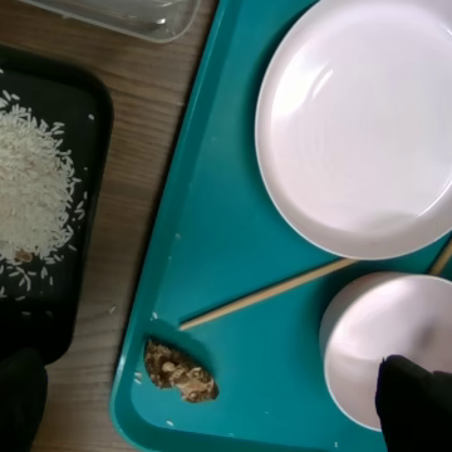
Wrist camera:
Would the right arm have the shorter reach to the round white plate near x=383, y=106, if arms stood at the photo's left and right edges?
yes

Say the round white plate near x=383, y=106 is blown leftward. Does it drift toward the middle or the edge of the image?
the middle

